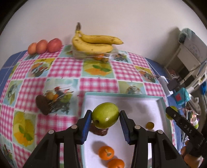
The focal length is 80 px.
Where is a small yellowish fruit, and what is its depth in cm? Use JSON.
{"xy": [150, 125], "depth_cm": 19.6}
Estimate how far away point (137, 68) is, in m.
0.37
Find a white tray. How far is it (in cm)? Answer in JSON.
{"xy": [158, 103], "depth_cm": 27.1}
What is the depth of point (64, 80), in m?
0.23
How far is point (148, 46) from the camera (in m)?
0.41
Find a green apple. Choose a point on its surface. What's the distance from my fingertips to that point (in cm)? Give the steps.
Where the fingertips would meet: at (104, 111), depth ≈ 13.1 cm
Green apple: at (105, 118), depth ≈ 10.0 cm
Ahead = object depth - fingertip depth = 10.0 - 13.1 = -3.1 cm
Right of the fingertips ≈ 0.1 cm
Down from the fingertips ≈ 0.2 cm
Distance = √(ahead² + right² + down²) = √((-3.1)² + 0.1² + 0.2²) = 3.1 cm
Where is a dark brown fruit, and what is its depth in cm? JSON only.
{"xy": [99, 130], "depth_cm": 15.7}
